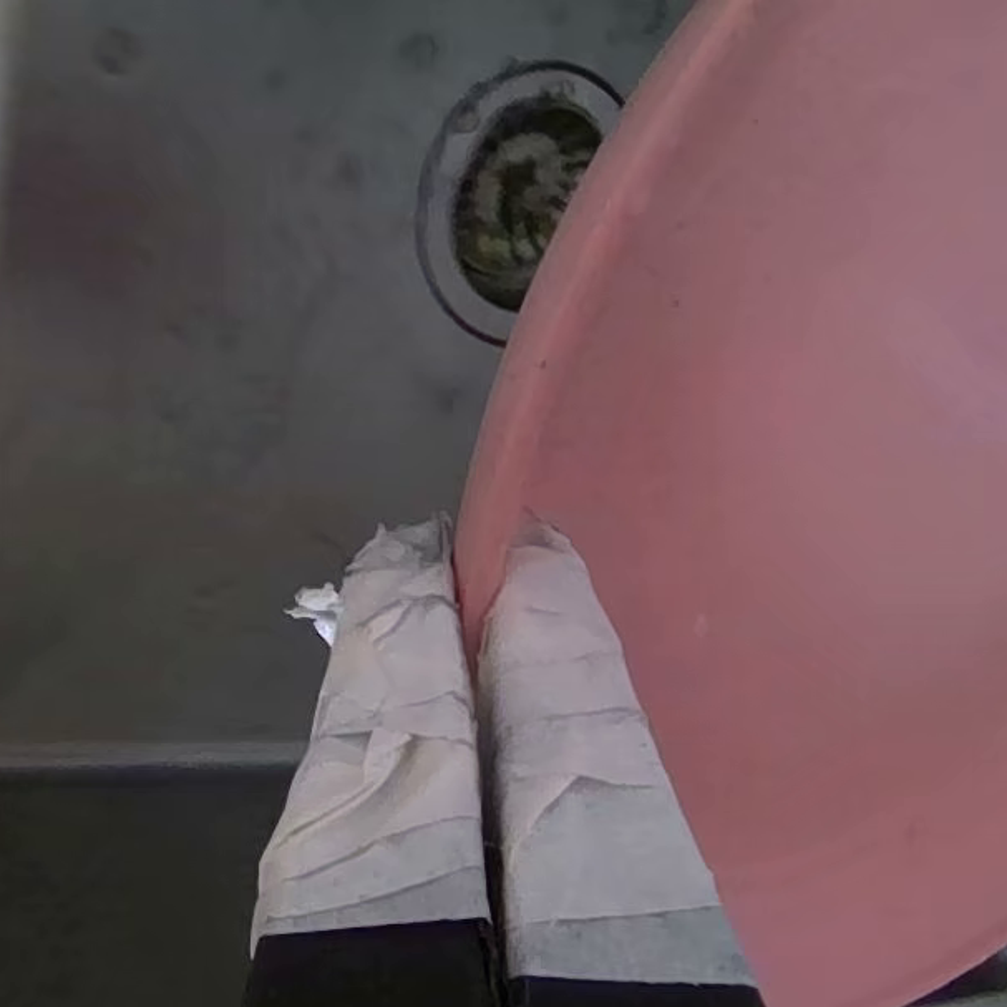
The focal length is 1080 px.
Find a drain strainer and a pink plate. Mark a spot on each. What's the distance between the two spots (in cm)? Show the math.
Drain strainer: at (526, 126), depth ~ 46.2 cm
Pink plate: at (948, 417), depth ~ 17.7 cm
Difference in the image plane ~ 17.8 cm
Depth difference = 46.2 - 17.7 = 28.5 cm
Total distance = sqrt(difference in the image plane**2 + depth difference**2) = sqrt(17.8**2 + 28.5**2) = 33.6 cm
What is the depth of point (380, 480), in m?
0.496
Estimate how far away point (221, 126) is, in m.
0.409
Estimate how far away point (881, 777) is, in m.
0.206
